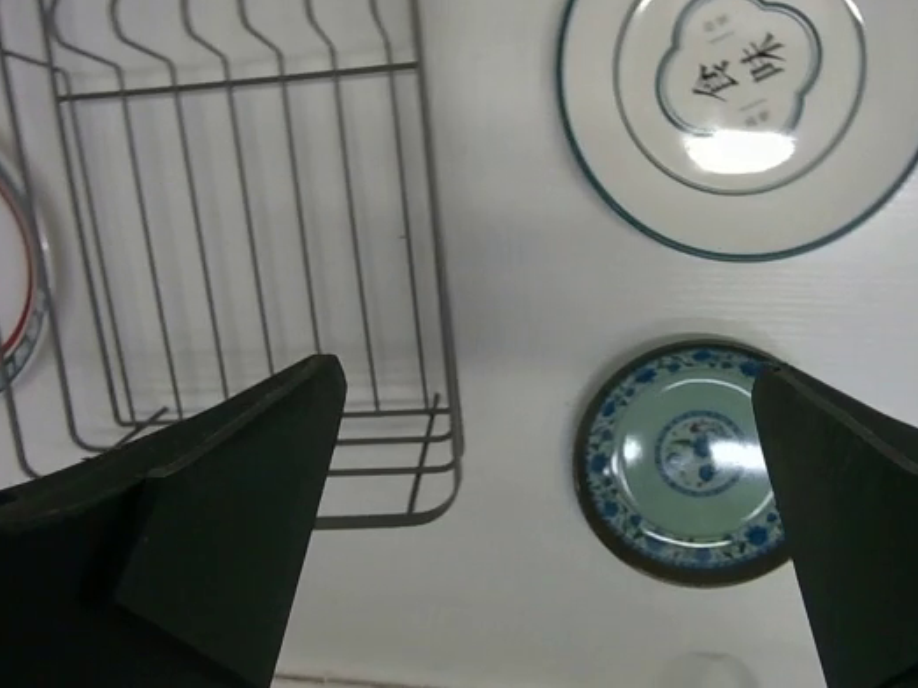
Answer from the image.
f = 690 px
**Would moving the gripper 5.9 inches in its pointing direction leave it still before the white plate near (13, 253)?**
Yes.

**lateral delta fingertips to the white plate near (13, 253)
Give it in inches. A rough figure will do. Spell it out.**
Left thirteen inches.

